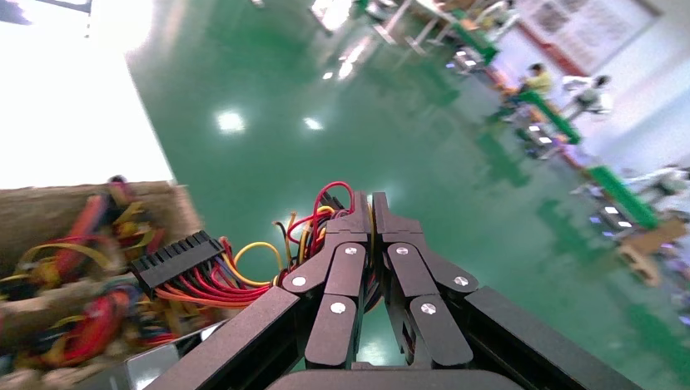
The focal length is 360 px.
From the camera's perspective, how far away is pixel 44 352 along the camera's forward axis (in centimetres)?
31.8

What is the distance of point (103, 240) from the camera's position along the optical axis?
1.170 feet

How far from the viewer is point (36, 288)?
331mm

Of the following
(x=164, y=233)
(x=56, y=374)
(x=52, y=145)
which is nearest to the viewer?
(x=56, y=374)

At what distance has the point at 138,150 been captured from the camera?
694 millimetres

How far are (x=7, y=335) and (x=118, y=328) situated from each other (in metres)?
0.09

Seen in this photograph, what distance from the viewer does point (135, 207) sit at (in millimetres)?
377

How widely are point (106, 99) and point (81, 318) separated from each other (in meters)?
0.55

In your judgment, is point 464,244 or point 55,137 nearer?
point 55,137

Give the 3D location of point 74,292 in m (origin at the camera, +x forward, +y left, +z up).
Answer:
(0.329, 0.247, -0.089)

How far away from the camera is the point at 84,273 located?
1.161 ft

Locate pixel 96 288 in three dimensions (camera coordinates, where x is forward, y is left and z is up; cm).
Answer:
(34.0, 23.5, -8.8)

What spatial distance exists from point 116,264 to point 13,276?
0.08 meters

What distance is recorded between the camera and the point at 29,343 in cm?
32.9

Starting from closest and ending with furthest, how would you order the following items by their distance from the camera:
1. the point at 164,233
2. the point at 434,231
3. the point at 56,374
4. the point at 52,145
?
the point at 56,374, the point at 164,233, the point at 52,145, the point at 434,231

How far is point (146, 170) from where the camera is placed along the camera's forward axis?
67.6 cm

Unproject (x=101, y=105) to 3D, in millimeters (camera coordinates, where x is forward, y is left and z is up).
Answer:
(707, 475, 176)

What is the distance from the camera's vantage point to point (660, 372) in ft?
9.86

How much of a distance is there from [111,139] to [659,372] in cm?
417.5

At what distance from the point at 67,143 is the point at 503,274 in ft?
8.86

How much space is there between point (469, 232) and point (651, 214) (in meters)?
2.72

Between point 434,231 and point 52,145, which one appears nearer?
point 52,145

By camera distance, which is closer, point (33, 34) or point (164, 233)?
point (164, 233)
